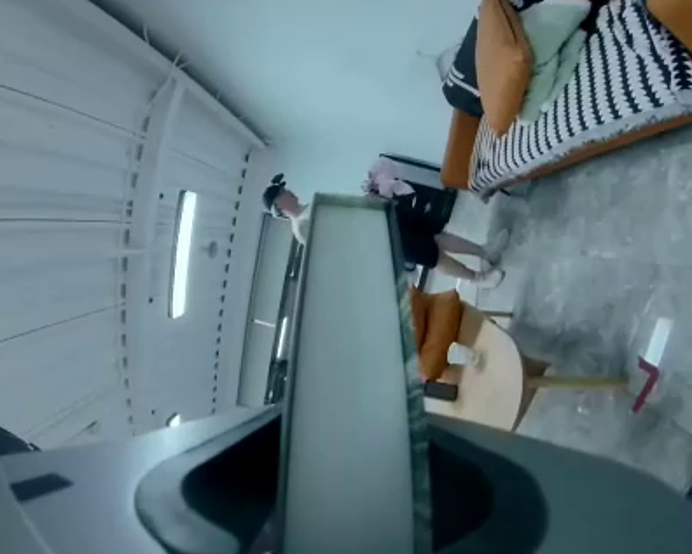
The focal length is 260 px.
Depth reading at the point at (283, 135) (m)? 3.19 meters
Distance of the point at (444, 367) from the lens (m)? 1.02 meters
camera to the point at (228, 70) distance pls
(Unit: m) 1.78 meters
